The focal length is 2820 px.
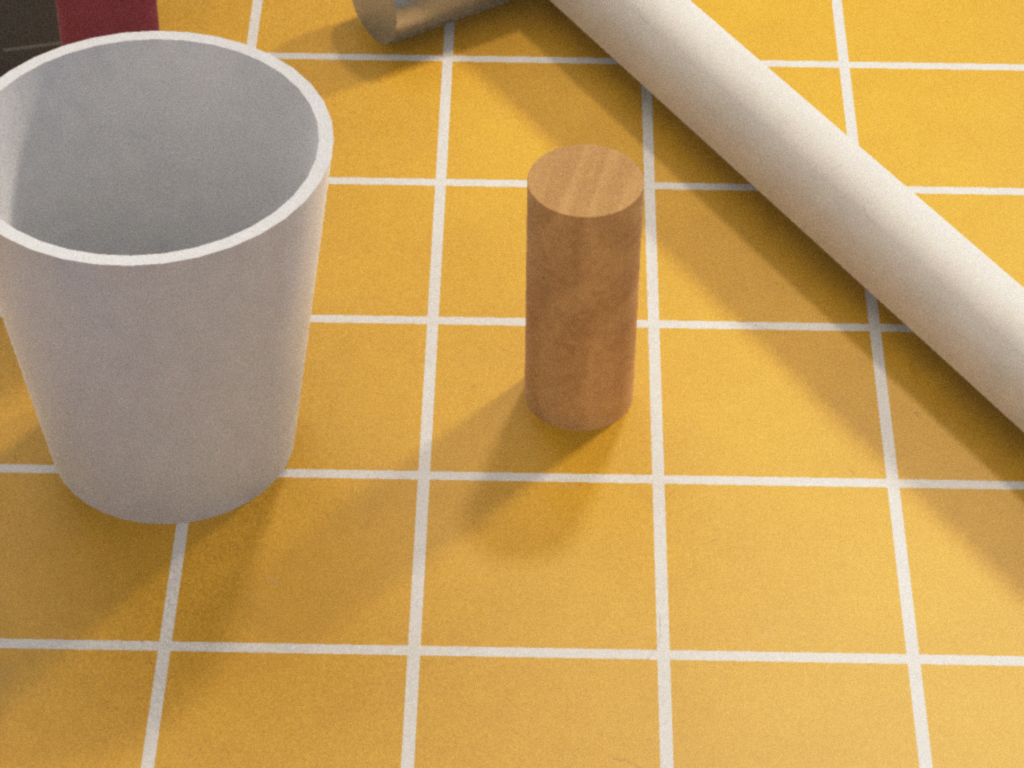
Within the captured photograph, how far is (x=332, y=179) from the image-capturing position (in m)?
0.714

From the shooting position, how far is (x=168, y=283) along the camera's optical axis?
1.847ft

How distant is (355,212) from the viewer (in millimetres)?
704

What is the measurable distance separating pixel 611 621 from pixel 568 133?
170mm

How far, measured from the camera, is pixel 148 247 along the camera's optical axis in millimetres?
643

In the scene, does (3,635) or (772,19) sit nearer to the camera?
(3,635)

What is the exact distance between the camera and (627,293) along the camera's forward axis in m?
0.625

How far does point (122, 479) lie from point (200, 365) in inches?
1.67

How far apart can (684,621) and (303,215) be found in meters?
0.120

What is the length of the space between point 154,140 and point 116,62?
21 millimetres

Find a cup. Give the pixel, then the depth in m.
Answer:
(176,333), 0.575 m

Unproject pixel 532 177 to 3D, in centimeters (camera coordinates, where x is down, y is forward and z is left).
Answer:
(-4.5, 61.4, -0.4)

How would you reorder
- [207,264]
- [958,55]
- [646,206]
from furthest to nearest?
[958,55], [646,206], [207,264]

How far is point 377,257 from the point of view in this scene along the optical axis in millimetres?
692

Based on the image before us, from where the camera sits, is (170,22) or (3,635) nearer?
(3,635)

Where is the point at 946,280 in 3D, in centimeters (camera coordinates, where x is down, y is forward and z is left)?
(-2.4, 65.0, -10.0)

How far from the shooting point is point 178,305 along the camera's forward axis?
0.569 meters

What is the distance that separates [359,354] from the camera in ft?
2.183
